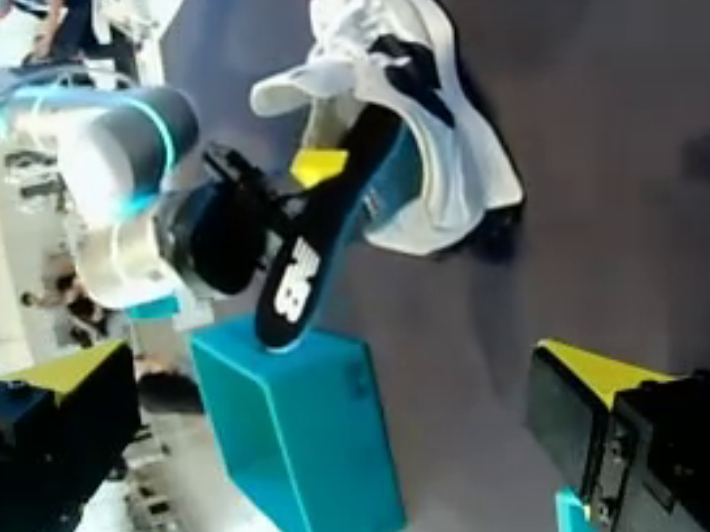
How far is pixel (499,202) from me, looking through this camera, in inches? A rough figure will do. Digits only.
17
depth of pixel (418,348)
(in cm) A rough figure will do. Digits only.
60
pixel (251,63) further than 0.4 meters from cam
yes
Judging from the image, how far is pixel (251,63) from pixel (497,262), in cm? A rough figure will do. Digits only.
51
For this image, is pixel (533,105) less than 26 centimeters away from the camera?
no
